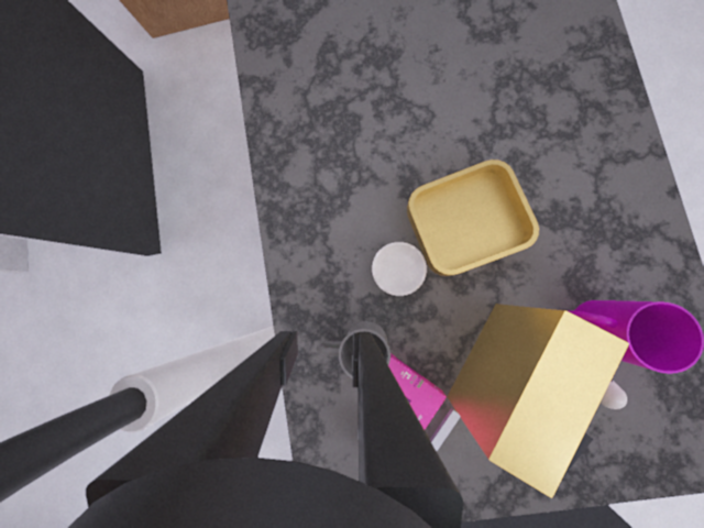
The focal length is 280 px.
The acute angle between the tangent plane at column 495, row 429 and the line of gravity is 0°.
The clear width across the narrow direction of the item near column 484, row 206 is 5.1 inches.
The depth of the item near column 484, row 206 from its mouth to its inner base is 1.0 inches.
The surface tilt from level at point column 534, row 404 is 0°.
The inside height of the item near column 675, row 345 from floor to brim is 3.5 inches.
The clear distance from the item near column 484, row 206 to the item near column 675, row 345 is 3.9 inches.
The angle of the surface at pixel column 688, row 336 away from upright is 0°.
